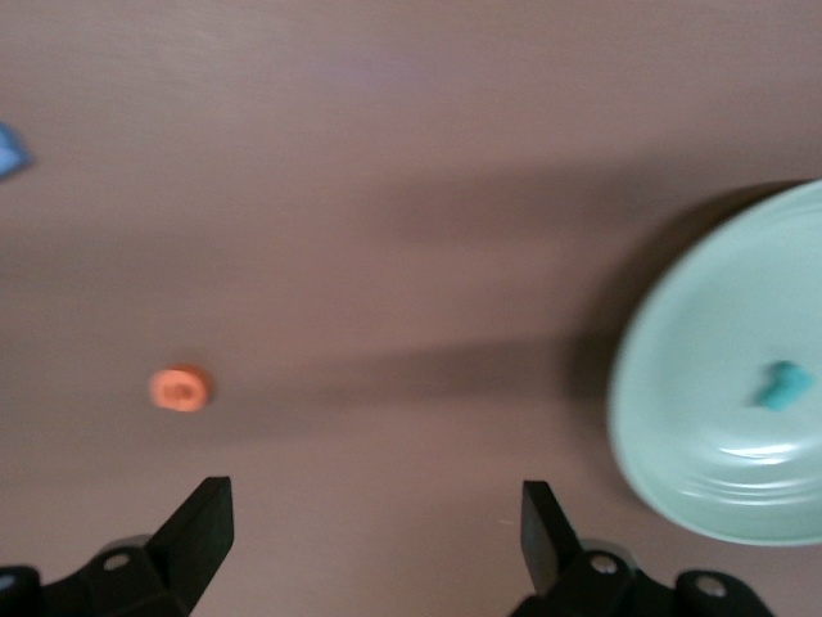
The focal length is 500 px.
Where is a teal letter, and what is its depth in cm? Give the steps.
Pixel: (780, 386)
Edge pixels: (772, 409), (795, 364)
Size in pixels = sqrt((795 - 772)^2 + (409 - 364)^2) = 51 px
Actual size ≈ 2.6 cm
Depth = focal length * actual size / size in pixels = 500 * 2.6 / 51 = 25.5 cm
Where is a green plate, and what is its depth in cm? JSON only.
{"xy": [700, 426], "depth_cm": 26.4}
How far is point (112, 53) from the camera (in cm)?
21.0
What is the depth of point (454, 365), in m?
0.26
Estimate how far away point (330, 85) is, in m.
0.21
